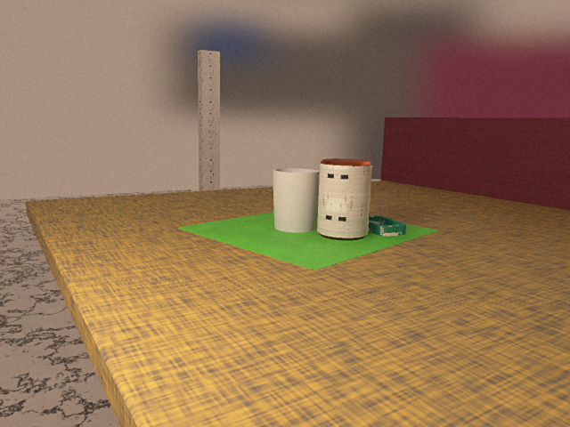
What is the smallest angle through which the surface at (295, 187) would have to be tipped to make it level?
88 degrees.
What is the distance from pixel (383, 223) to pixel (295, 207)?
6 inches.
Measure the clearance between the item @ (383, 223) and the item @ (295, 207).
3 inches.
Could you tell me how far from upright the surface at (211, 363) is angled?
90 degrees.
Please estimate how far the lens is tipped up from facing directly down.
79 degrees.
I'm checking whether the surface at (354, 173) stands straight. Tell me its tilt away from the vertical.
0 degrees.
